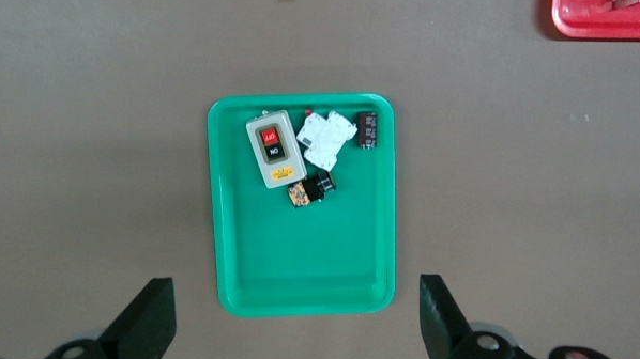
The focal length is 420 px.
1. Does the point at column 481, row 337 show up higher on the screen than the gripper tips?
no
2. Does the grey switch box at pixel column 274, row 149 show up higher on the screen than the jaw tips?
yes
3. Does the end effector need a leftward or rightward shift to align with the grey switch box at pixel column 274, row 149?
left
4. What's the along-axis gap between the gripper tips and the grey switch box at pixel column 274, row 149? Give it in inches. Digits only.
15.9
